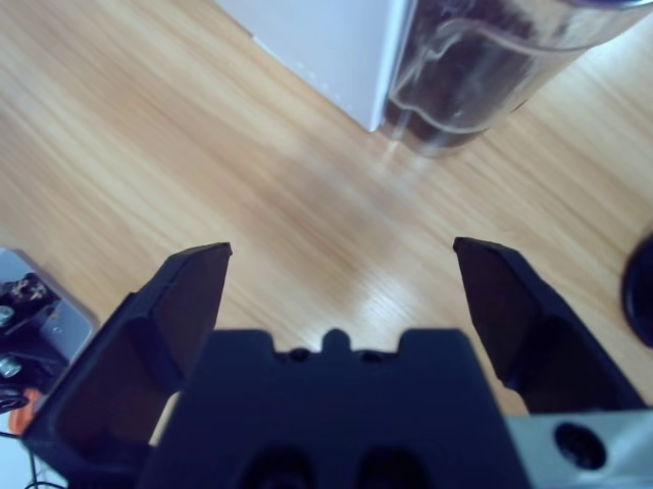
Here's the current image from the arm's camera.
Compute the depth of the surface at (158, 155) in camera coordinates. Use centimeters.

Close to 25 cm.

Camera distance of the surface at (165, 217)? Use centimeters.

Roughly 25 cm.

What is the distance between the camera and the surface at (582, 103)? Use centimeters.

I'd estimate 23 cm.

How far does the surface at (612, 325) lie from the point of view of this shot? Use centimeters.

Depth: 24 cm.

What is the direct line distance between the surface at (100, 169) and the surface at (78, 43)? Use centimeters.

About 11 cm apart.

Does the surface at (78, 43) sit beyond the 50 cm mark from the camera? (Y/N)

N

